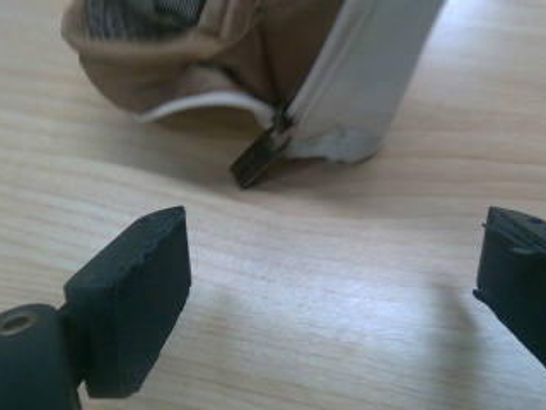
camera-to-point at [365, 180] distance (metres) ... 0.131
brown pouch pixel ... [222, 52]
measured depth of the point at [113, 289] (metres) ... 0.064
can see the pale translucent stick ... No
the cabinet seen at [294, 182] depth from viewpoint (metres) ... Cabinet not found
